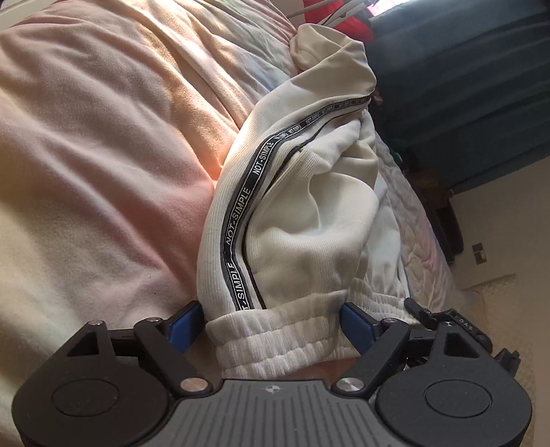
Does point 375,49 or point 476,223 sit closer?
point 375,49

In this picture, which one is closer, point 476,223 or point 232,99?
point 232,99

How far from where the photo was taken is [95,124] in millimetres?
147

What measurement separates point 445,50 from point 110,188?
76.81 inches

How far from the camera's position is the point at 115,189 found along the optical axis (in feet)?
0.492

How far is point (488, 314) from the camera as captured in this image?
118.3 cm

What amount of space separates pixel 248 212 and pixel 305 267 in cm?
5.4

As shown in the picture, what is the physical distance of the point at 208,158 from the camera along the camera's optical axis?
0.226 metres

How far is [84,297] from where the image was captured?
4.60 inches

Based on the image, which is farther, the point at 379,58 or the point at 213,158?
the point at 379,58

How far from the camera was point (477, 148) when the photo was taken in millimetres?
1636

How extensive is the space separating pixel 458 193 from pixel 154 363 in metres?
2.547

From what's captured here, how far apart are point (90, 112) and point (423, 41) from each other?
1.837 meters

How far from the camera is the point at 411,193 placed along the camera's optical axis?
2.778ft

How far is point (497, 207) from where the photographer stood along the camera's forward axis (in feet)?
5.229

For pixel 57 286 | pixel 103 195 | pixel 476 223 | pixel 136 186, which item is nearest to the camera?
pixel 57 286

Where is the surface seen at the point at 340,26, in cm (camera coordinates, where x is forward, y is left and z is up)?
(106.5, -33.4, 102.5)

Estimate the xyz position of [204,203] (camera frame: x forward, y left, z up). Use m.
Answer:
(0.204, 0.055, 0.016)

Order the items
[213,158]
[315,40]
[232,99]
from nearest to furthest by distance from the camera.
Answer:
[213,158] → [232,99] → [315,40]

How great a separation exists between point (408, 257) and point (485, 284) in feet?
4.165

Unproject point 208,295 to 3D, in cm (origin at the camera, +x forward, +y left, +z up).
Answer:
(13.9, 3.7, -3.9)

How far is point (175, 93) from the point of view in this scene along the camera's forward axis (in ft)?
0.696

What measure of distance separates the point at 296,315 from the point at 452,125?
2091 mm
